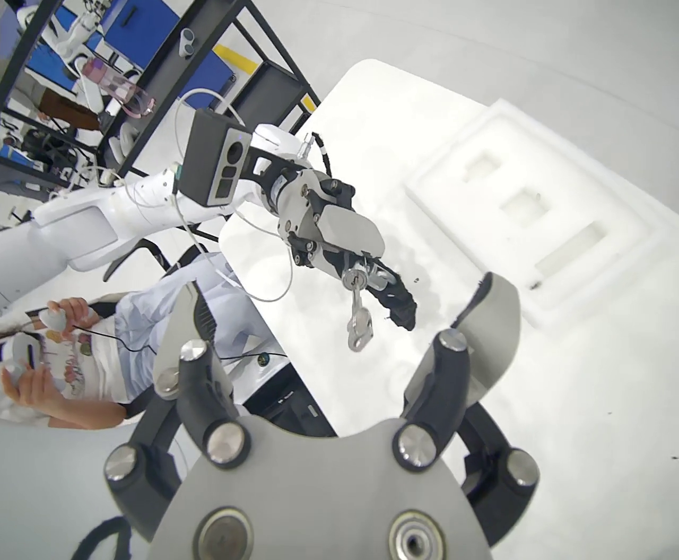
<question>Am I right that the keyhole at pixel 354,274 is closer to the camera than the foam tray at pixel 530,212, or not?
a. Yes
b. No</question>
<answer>a.</answer>
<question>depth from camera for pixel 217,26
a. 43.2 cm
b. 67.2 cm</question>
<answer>b.</answer>
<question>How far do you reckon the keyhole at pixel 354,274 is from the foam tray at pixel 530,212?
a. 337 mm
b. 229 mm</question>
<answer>a.</answer>
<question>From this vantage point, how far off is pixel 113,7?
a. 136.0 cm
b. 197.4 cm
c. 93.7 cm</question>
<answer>a.</answer>
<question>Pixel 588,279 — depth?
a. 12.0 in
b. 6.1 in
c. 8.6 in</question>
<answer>a.</answer>
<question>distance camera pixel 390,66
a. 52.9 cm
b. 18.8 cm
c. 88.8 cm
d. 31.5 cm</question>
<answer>a.</answer>
